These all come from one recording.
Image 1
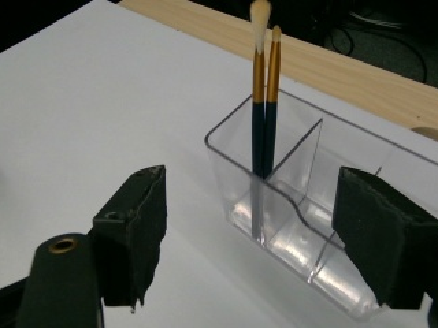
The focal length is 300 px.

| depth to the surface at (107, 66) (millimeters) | 405 |
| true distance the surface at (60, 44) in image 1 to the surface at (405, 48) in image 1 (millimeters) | 1462 |
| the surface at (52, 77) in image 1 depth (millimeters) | 406 |
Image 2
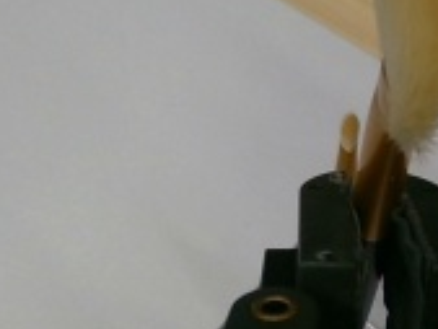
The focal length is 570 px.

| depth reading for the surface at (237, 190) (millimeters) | 292 |
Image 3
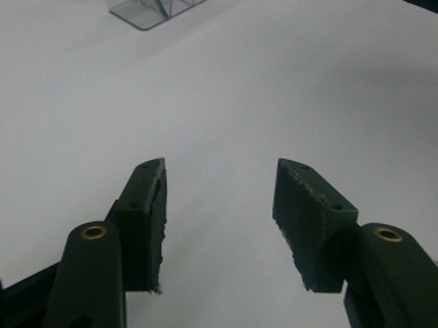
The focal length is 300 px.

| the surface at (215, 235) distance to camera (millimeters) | 200 |
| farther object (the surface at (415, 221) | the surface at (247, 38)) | surface at (247, 38) |
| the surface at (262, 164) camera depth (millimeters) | 241 |
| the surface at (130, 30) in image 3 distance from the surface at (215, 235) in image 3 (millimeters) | 241 |
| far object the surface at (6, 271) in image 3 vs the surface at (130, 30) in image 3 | surface at (130, 30) in image 3 |
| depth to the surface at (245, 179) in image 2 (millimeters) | 294 |
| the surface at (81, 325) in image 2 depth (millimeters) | 276 |
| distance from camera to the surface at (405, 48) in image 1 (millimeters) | 1350 |
